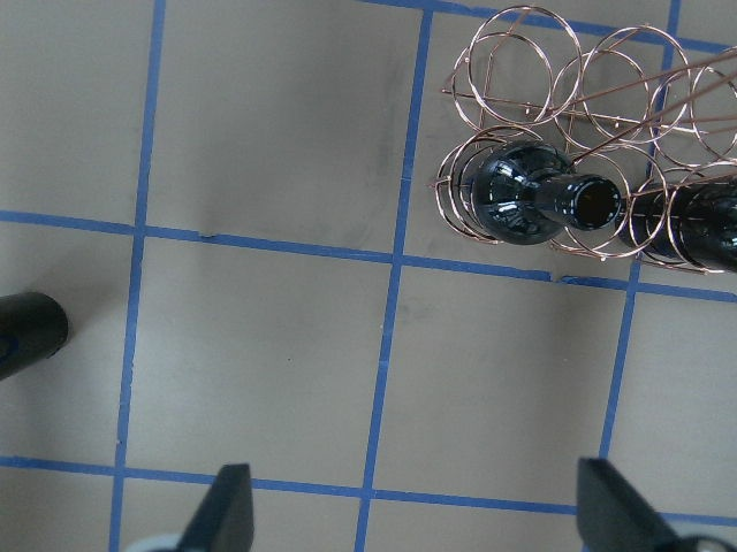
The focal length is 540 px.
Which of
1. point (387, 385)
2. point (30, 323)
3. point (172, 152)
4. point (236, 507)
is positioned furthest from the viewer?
point (387, 385)

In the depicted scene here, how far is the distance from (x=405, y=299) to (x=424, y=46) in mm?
237

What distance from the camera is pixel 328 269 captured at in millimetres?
513

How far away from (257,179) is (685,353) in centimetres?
45.9

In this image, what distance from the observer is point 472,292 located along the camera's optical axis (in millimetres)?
523

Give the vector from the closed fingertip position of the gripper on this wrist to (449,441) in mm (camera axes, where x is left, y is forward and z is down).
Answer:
(-68, 378, 109)

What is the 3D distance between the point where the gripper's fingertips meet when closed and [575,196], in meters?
0.168

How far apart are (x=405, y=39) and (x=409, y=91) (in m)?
0.046

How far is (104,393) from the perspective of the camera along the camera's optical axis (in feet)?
1.694

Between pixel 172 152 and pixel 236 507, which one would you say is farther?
pixel 172 152

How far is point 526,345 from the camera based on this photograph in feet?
1.746

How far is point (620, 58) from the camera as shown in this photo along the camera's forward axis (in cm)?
50.6

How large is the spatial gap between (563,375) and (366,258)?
231 mm

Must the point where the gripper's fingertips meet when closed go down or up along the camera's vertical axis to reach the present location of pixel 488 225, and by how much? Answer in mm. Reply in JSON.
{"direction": "up", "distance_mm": 91}

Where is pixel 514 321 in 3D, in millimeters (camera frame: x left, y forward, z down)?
(-142, 529, 45)

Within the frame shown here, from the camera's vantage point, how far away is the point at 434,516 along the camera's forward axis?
547 millimetres

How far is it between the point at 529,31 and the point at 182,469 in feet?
1.765

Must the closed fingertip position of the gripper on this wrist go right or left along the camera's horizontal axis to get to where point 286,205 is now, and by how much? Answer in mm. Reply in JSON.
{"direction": "left", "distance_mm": 91}

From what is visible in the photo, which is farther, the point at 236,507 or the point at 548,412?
the point at 548,412

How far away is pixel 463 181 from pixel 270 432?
305 mm

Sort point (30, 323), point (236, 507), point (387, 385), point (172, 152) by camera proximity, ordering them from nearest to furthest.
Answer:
point (236, 507) < point (30, 323) < point (172, 152) < point (387, 385)

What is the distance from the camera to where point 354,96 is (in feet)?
1.628

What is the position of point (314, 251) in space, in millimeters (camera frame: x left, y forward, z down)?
(53, 511, -23)

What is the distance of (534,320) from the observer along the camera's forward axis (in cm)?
53.0

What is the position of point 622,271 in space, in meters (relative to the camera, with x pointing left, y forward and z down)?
(-0.249, 0.530, -0.004)

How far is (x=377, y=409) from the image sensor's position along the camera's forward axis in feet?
1.743
